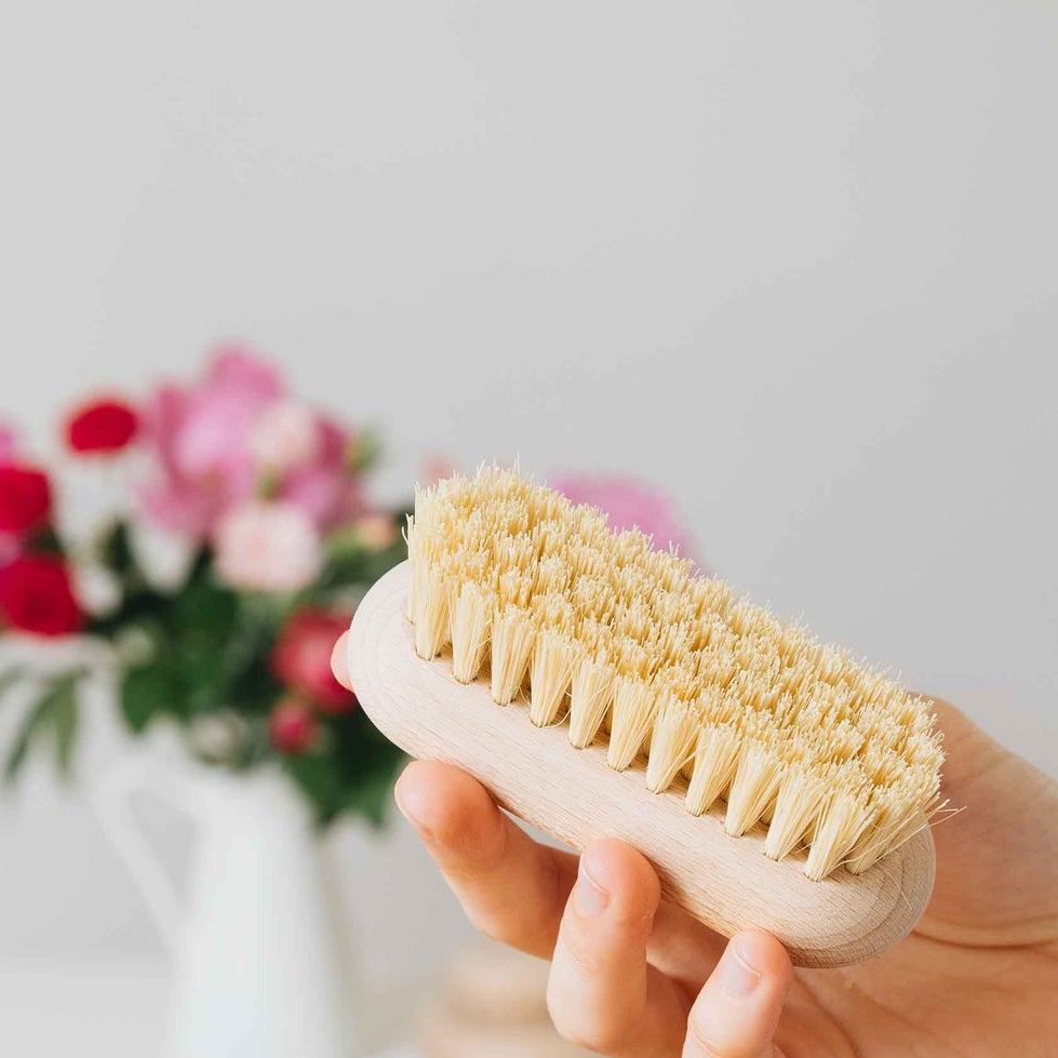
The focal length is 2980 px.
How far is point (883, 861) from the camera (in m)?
0.517
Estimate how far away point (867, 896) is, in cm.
51.2
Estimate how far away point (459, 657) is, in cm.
51.4
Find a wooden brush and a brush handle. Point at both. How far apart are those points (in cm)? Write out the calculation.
Wooden brush: at (656, 718), depth: about 51.4 cm
Brush handle: at (624, 804), depth: about 51.8 cm
Offset across the image: about 1.6 cm
Depth offset = 51.8 - 51.4 = 0.4 cm
Total distance = sqrt(offset across the image^2 + depth offset^2) = sqrt(1.6^2 + 0.4^2) = 1.6 cm
